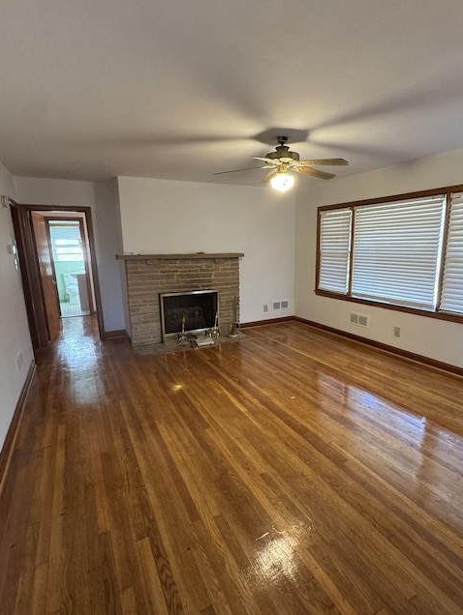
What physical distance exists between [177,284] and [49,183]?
89.6 inches

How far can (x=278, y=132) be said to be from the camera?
2.80 metres

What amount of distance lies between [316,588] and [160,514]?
0.89 meters

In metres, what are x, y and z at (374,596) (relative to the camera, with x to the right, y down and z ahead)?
(0.62, 1.25, 1.34)

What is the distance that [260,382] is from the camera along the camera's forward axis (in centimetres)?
354

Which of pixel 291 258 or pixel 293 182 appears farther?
pixel 291 258

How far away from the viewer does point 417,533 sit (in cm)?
162

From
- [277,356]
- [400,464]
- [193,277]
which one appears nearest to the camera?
[400,464]

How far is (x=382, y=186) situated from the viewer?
13.8ft

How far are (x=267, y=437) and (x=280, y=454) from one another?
0.76 feet

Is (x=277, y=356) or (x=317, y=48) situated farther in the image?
(x=277, y=356)

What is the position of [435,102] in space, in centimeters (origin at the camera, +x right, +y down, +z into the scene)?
(140, -140, 216)

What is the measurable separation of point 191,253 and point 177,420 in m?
2.86

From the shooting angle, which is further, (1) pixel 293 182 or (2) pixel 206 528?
(1) pixel 293 182

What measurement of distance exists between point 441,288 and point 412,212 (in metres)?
1.01

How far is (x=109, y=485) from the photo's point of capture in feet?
6.86

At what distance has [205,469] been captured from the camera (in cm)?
219

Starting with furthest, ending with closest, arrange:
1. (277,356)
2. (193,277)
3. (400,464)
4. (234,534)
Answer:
1. (193,277)
2. (277,356)
3. (400,464)
4. (234,534)

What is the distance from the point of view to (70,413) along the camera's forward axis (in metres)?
3.04

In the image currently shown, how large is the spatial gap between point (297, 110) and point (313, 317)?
3862 mm

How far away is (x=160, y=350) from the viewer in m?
4.68

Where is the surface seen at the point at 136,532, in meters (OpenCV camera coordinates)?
(-0.50, 1.19, 1.74)

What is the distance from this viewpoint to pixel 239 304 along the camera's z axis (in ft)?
18.5
